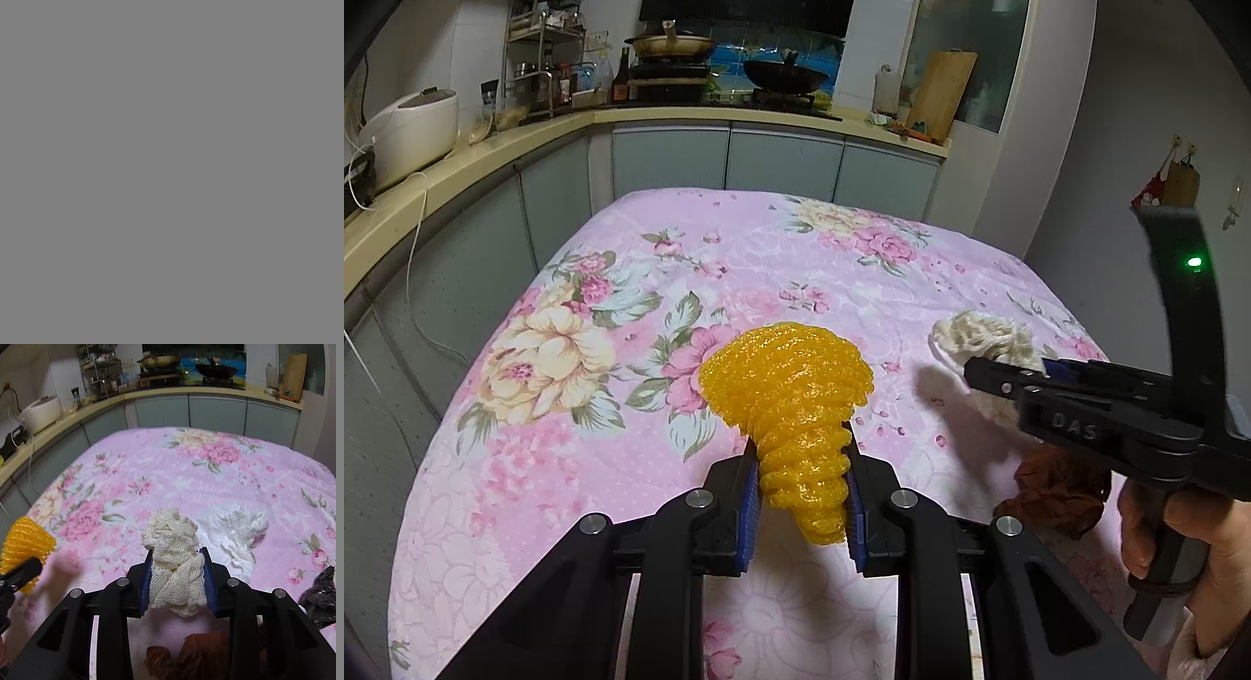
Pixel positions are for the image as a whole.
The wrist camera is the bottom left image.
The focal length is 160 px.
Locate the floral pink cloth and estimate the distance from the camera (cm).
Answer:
[231,478], 23.3 cm

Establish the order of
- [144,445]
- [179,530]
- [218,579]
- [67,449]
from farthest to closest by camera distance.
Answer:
[67,449] > [144,445] > [179,530] > [218,579]

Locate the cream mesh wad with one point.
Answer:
[173,558]

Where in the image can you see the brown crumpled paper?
(192, 651)

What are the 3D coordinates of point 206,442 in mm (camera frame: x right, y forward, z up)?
(80, 309, 147)

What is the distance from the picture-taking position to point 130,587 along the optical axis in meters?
0.075

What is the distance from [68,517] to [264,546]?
10.93 inches

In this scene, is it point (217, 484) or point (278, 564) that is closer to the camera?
point (278, 564)

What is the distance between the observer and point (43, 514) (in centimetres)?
23.9

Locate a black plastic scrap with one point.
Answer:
(325, 597)

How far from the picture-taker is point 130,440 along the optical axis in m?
0.354

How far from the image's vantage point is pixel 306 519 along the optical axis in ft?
0.527

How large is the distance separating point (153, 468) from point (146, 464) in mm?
22

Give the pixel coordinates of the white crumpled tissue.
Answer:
(236, 530)

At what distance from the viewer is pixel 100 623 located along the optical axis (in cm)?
4.9

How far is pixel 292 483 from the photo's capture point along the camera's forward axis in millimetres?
210

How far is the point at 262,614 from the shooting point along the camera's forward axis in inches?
2.31

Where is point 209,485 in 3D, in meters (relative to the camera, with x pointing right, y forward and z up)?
(0.061, 0.229, 0.040)

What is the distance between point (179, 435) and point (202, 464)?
128 millimetres

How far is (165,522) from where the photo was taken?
0.114m

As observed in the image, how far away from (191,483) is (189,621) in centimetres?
18.3

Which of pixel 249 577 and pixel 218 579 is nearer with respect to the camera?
pixel 218 579
